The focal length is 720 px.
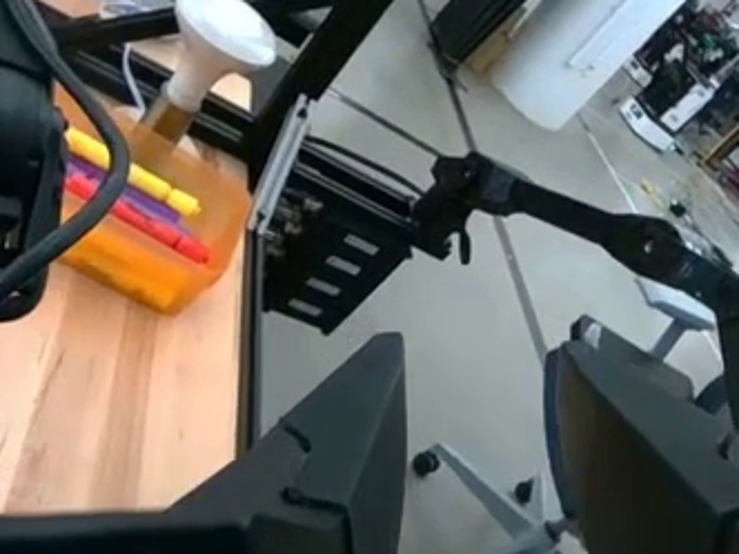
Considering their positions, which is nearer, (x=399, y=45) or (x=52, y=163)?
(x=52, y=163)

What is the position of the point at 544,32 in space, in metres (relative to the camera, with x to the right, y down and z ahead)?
(1.044, -1.461, 4.171)

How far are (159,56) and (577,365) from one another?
2.567ft

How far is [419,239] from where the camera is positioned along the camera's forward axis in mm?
901

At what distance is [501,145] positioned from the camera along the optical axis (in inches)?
155.09

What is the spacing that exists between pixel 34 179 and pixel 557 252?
3.40 meters

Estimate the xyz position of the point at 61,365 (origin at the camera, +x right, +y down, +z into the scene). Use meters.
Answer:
(-0.208, 0.060, 0.508)

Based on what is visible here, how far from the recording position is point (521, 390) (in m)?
2.47

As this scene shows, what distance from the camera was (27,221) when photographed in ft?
0.85

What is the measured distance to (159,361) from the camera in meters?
0.56

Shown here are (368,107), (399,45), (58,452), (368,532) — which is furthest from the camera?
(399,45)

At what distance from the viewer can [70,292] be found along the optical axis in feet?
1.81

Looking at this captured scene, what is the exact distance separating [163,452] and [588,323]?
1297mm

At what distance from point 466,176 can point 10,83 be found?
2.138 feet

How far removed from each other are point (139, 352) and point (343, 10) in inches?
14.76

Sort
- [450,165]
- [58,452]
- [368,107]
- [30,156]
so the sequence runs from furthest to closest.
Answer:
1. [368,107]
2. [450,165]
3. [58,452]
4. [30,156]

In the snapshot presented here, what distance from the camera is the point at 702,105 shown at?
5.29 meters

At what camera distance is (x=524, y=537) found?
1733 millimetres

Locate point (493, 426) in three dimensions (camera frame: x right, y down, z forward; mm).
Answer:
(387, 461, 2238)

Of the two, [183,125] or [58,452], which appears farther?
[183,125]

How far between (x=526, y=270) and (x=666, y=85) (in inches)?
125.14

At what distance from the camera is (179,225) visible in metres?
0.61

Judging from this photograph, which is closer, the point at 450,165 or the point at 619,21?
the point at 450,165
